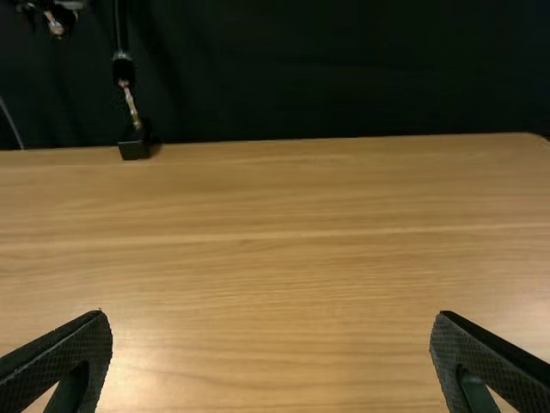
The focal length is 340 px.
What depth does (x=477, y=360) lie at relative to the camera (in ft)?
0.242

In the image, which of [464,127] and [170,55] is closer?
[170,55]

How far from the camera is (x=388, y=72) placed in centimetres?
60.7

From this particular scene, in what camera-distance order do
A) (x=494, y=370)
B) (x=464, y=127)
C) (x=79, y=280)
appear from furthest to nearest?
(x=464, y=127), (x=79, y=280), (x=494, y=370)

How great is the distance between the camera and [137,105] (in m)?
0.678

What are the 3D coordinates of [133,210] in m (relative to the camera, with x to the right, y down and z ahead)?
(-0.189, 0.003, 0.464)

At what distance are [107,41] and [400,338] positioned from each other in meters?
0.664

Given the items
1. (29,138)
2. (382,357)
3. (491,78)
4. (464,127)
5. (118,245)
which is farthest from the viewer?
(29,138)

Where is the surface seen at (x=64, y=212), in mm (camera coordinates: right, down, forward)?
(-290, 7, 466)

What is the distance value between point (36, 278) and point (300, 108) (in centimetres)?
51.5

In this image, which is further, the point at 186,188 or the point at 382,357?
the point at 186,188

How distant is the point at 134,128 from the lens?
573 mm

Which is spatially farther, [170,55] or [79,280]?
[170,55]

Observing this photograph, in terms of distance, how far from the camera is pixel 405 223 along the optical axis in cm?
42.6

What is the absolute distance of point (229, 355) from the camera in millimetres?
306

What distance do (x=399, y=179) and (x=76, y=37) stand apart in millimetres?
617

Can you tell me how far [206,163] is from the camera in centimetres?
54.4

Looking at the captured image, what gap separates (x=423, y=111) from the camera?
0.647 meters

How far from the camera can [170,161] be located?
0.555m

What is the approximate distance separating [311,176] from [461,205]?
0.210 meters

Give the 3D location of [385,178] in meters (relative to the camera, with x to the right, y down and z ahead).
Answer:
(0.173, -0.044, 0.499)

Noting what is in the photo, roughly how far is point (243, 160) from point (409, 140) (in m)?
0.289

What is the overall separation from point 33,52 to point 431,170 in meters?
0.741
